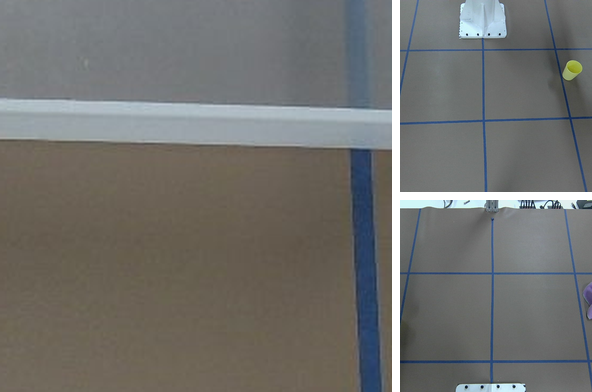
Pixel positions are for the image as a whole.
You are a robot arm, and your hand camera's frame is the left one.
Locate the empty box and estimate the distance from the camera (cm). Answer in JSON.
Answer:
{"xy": [128, 121], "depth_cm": 30.4}

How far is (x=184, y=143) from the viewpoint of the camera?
1.223ft

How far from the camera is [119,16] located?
0.387 metres

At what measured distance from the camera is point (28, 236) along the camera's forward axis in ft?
1.246

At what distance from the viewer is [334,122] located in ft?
0.958

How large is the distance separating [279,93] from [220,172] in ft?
0.152

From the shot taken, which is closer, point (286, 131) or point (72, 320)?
point (286, 131)

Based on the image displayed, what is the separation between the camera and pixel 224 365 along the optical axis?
0.366 m

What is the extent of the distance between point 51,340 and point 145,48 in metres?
0.143

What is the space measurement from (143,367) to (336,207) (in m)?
0.116

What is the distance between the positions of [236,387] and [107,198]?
0.348 ft

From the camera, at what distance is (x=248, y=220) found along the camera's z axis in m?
0.373

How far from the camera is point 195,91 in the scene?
0.381 meters

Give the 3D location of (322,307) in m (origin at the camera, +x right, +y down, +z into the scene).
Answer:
(0.059, 0.051, 0.366)

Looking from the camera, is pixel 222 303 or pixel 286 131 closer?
pixel 286 131

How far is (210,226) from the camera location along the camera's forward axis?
37.4 cm

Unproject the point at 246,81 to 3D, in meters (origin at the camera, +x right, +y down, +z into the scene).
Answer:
(0.024, -0.053, 0.380)
